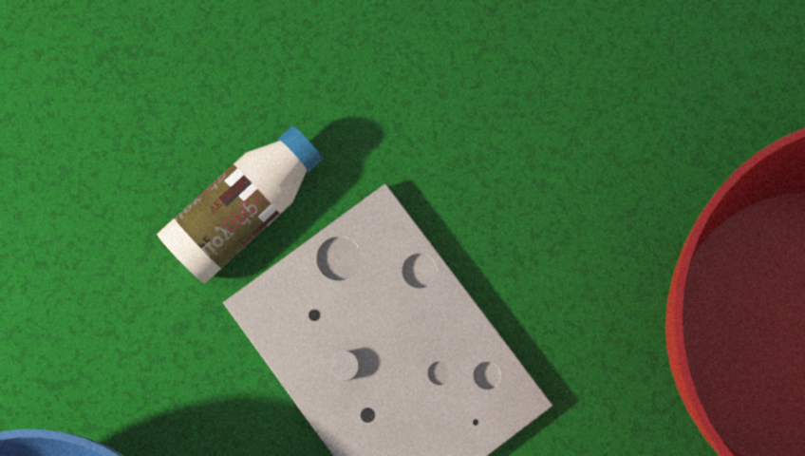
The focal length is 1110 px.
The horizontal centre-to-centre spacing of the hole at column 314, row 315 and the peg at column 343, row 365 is 0.04 m.
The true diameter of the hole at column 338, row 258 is 0.03 m.
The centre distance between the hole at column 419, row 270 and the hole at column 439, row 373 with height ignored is 0.07 m.
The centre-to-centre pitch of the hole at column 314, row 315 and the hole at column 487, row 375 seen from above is 0.12 m.
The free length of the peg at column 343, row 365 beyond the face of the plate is 0.01 m.
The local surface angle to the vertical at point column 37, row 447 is 22 degrees.
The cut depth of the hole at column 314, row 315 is 0.01 m.
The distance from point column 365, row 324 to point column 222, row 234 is 0.11 m.
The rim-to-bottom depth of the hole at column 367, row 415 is 0.01 m.
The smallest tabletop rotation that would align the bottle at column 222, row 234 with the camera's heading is 49 degrees.
